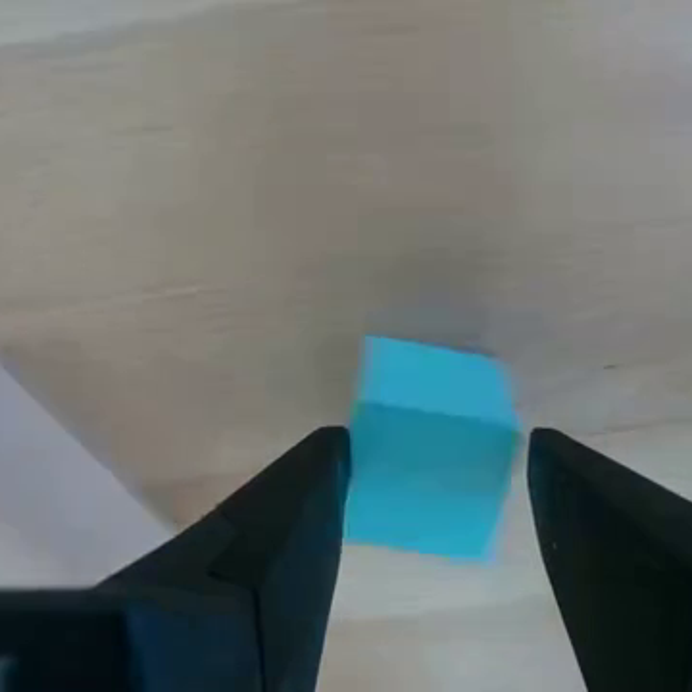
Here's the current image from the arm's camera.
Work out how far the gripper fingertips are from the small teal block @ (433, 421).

11 mm

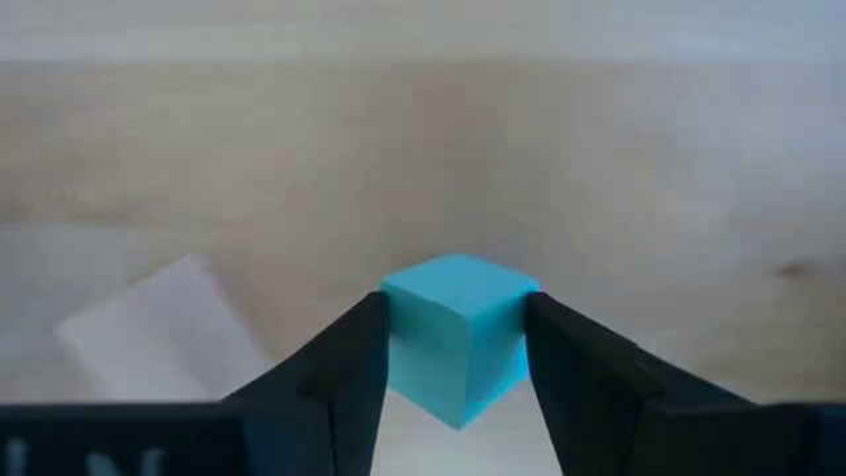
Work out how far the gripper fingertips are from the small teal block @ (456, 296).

11 mm

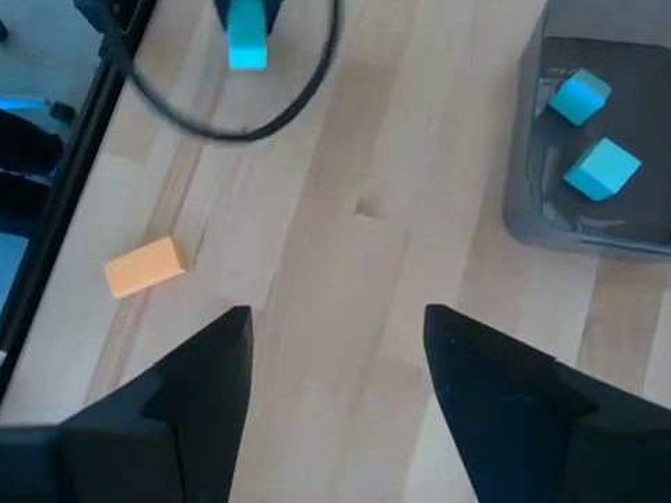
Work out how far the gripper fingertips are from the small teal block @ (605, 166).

309 mm

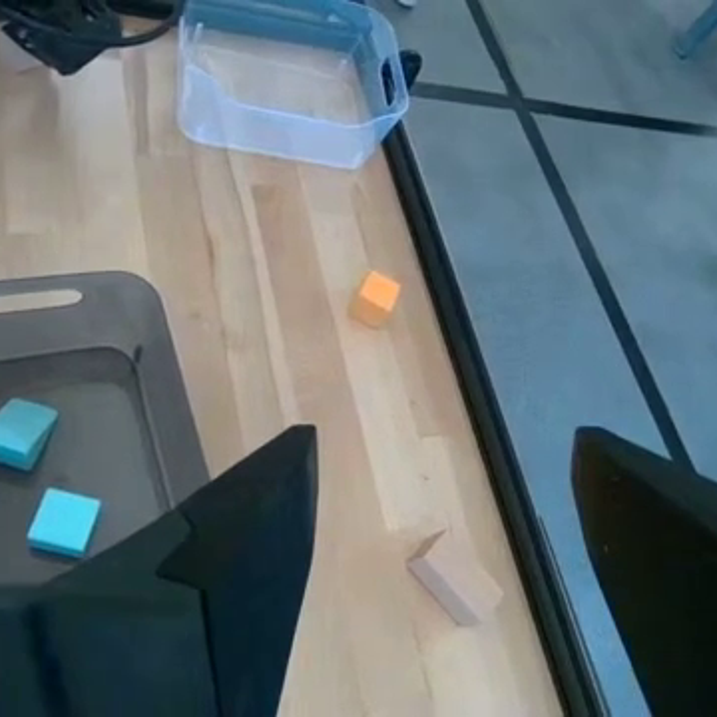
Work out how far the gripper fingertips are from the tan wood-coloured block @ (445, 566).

368 mm

